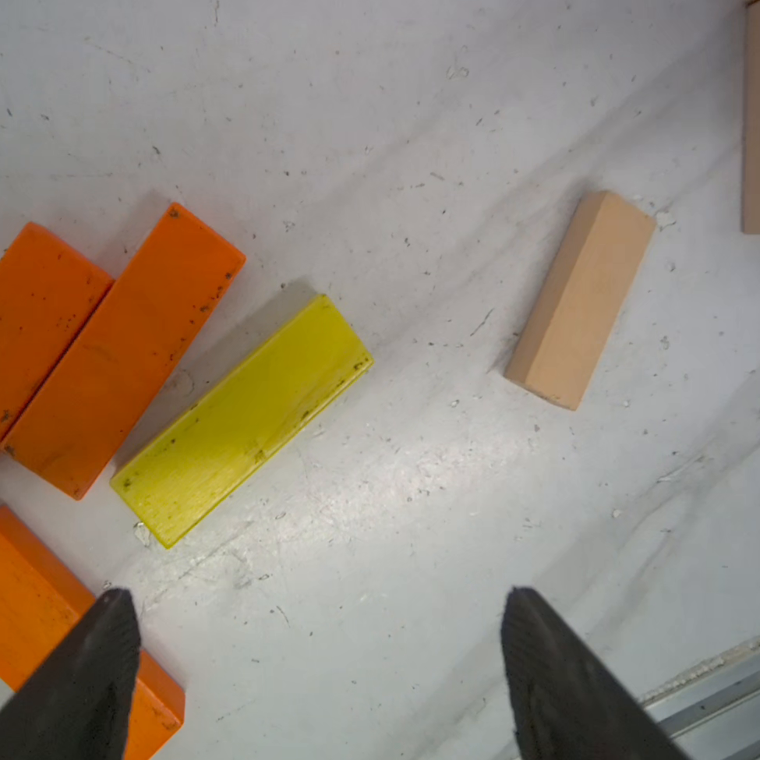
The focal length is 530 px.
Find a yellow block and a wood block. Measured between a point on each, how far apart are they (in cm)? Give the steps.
Yellow block: pixel (290, 379), depth ≈ 17.4 cm
Wood block: pixel (591, 275), depth ≈ 19.5 cm
Difference across the image ≈ 11.5 cm
Depth difference = 19.5 − 17.4 = 2.1 cm
Total distance = √(difference across the image² + depth difference²) = √(11.5² + 2.1²) = 11.7 cm
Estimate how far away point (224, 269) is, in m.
0.168
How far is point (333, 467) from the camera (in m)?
0.193
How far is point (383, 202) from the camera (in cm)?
19.1
